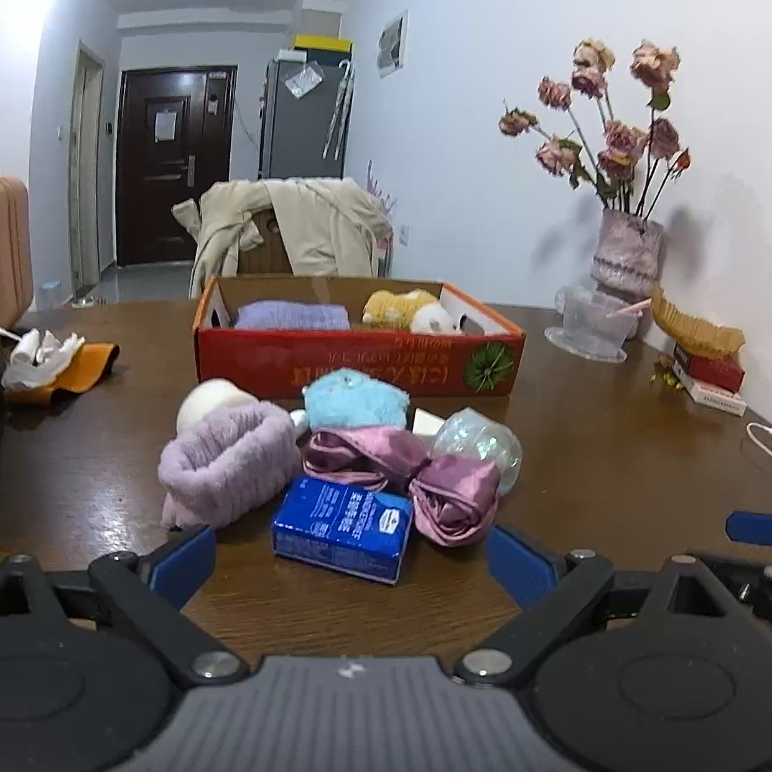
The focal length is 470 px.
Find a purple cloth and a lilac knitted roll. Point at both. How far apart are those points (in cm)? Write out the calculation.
Purple cloth: pixel (278, 315), depth ≈ 54.0 cm
Lilac knitted roll: pixel (236, 459), depth ≈ 25.7 cm
Offset across the image ≈ 14.5 cm
Depth offset = 54.0 - 25.7 = 28.3 cm
Straight-line distance = √(offset across the image² + depth offset²) = √(14.5² + 28.3²) = 31.8 cm
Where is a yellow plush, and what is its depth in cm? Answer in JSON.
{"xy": [388, 310], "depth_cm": 58.7}
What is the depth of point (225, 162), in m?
3.978
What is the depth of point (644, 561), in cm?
27.0
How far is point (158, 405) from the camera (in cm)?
39.8
